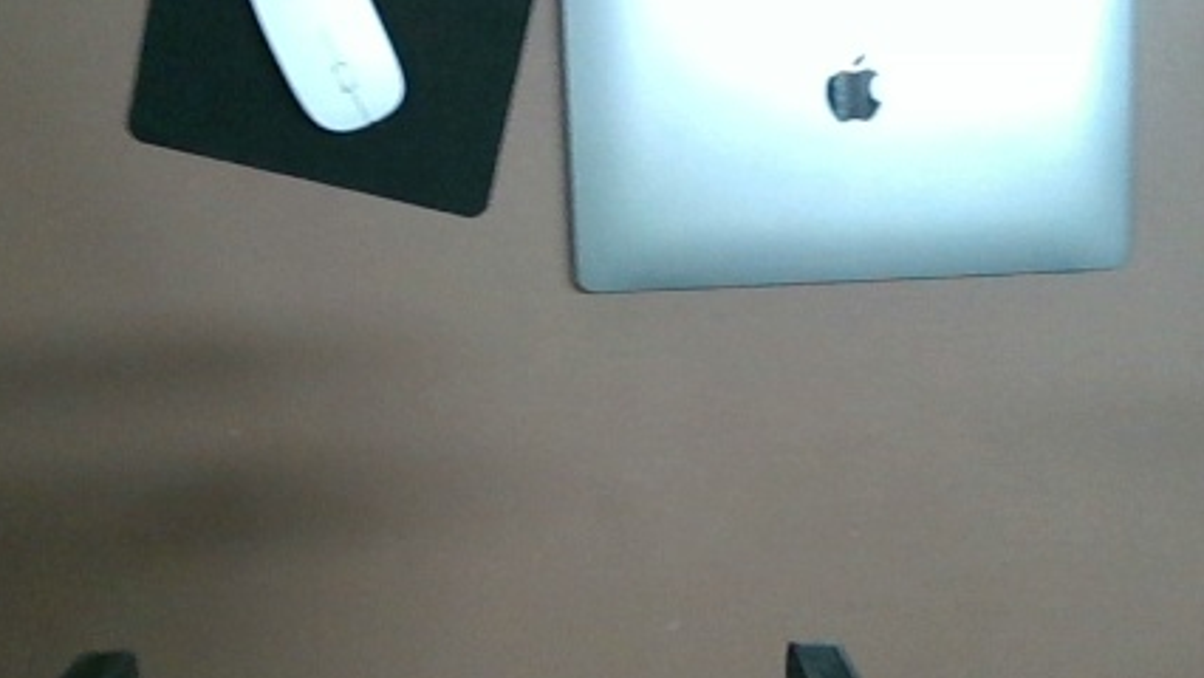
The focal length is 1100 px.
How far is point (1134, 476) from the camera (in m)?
0.62
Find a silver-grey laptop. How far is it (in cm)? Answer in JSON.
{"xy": [832, 83], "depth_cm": 58.8}
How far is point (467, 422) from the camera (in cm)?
62.6
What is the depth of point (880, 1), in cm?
58.1
